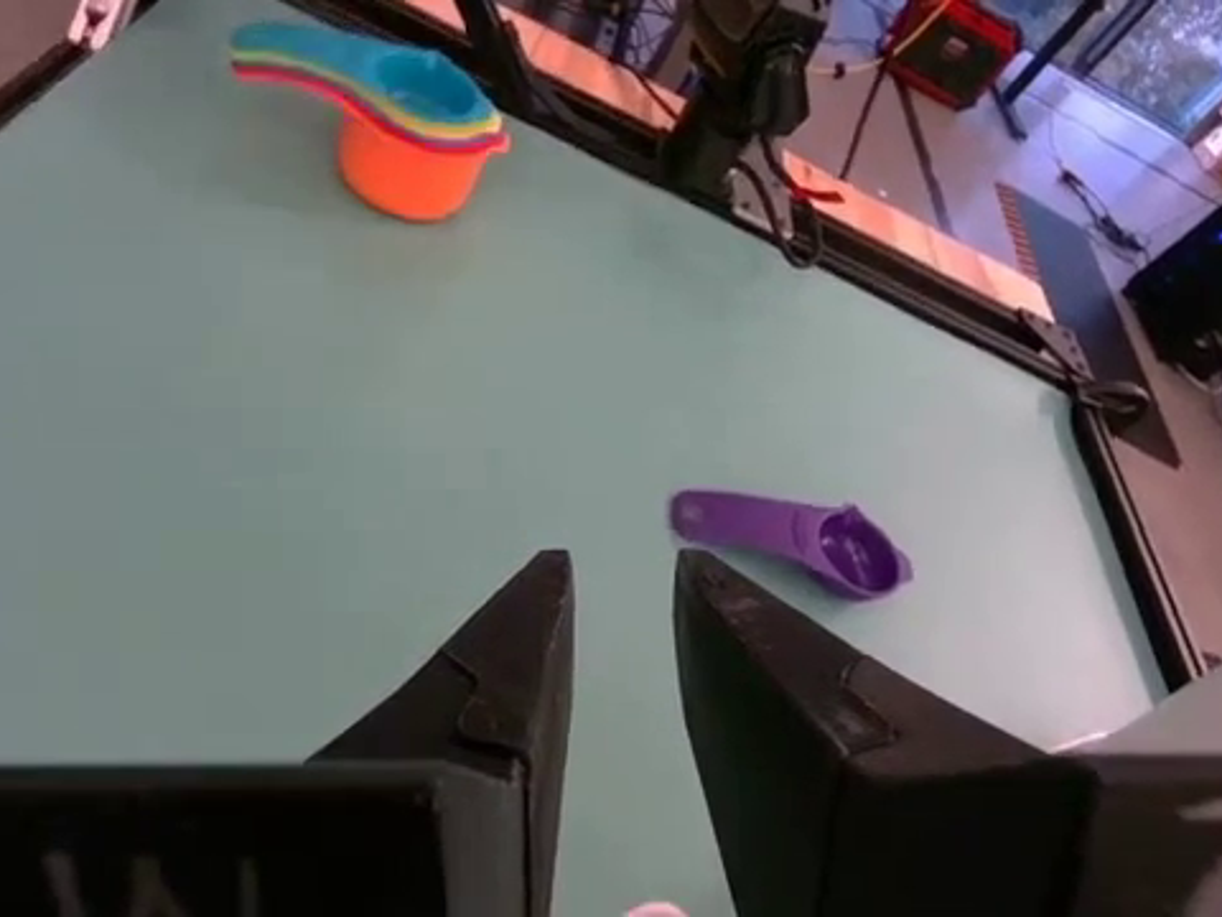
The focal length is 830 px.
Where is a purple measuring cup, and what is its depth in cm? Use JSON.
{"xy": [826, 536], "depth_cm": 44.3}
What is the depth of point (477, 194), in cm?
51.9
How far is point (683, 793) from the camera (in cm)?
33.7
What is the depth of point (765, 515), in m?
0.426
